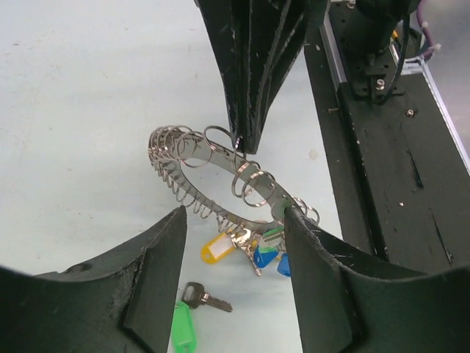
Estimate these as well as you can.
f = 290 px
- If I drag the green-tagged key at column 183, row 334 straight toward the blue tag at column 261, row 259, which way does it move in the image, right or left?
= right
- If this photo were flipped vertically, top to bottom, would the blue tag at column 261, row 259 be on the right or left side of the green-tagged key at column 183, row 334?
= right
